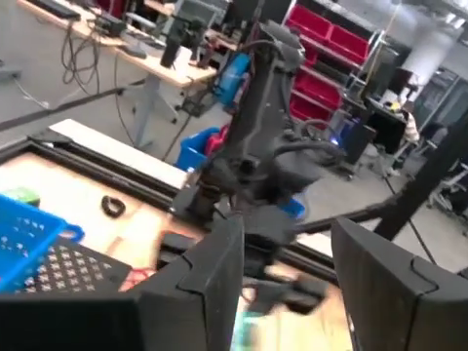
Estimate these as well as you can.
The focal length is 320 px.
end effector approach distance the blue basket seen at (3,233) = 15.4 centimetres
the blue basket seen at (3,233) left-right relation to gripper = Left
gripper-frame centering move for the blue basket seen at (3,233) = 24.6 centimetres left / 9.0 centimetres down
